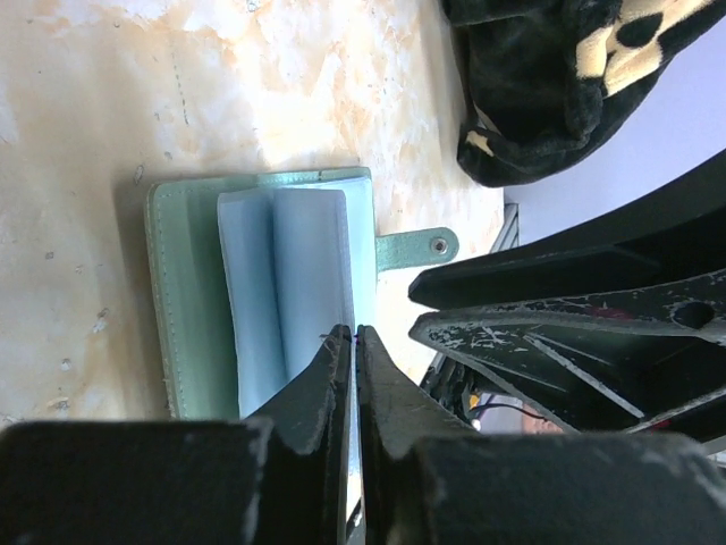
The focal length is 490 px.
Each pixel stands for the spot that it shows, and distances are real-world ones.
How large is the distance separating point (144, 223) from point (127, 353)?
0.126 ft

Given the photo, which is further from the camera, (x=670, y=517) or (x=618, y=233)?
(x=618, y=233)

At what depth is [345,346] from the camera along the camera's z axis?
0.122m

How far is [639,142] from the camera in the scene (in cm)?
60.8

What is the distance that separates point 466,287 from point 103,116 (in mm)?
122

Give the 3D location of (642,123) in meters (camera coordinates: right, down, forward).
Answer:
(0.339, -0.181, 0.597)

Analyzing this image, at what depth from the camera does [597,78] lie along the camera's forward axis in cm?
34.0

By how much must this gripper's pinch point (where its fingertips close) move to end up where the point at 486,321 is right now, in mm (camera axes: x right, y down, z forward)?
(41, -4, 2)

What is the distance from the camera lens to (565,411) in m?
0.173

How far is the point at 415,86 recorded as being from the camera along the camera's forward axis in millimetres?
334

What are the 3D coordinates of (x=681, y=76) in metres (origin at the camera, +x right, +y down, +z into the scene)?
(0.361, -0.222, 0.558)

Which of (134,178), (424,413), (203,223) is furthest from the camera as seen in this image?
(203,223)

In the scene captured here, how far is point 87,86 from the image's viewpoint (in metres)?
0.125

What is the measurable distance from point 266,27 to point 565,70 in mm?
248

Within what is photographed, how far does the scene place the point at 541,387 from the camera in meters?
0.174

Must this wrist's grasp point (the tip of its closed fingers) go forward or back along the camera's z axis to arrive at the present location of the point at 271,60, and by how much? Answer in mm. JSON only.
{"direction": "forward", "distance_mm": 44}

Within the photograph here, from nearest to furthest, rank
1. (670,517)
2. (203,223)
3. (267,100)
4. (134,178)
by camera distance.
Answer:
(670,517)
(134,178)
(203,223)
(267,100)

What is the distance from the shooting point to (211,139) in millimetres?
166

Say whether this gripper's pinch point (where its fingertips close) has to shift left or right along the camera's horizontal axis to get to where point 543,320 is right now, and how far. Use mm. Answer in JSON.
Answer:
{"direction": "right", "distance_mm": 57}

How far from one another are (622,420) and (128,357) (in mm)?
161

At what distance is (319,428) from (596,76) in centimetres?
35.0

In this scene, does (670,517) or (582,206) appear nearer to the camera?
(670,517)

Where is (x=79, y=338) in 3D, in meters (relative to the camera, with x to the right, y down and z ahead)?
(-0.075, 0.018, 0.127)

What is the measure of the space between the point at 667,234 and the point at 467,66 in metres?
0.343

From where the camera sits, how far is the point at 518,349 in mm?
161

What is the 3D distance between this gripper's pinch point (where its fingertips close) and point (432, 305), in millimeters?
39

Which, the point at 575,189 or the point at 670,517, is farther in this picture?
the point at 575,189
